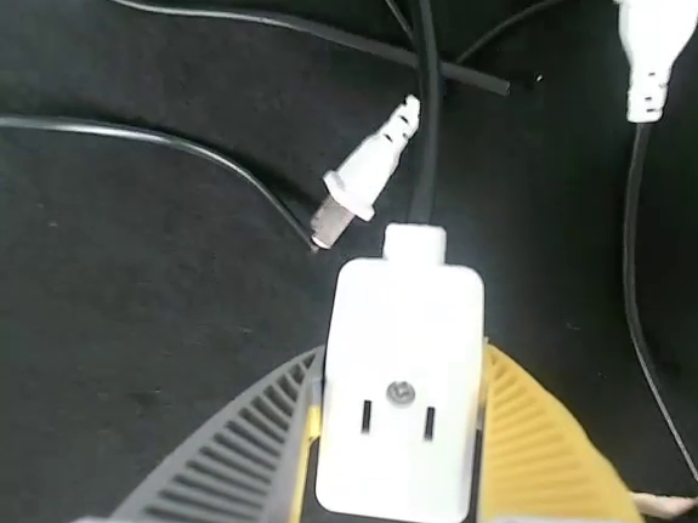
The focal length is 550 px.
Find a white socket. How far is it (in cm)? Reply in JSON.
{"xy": [398, 404], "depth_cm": 11.6}
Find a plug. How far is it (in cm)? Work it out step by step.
Pixel: (370, 175)
Opposite edges: (322, 247), (388, 116)
Size in the image = √((388 - 322)² + (247 - 116)²) = 147 px
Real size ≈ 4.7 cm
Depth = focal length · real size / size in the image = 550 · 4.7 / 147 = 17.6 cm
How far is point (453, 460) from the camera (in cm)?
11.5
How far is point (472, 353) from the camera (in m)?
0.116
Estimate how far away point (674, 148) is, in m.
0.178
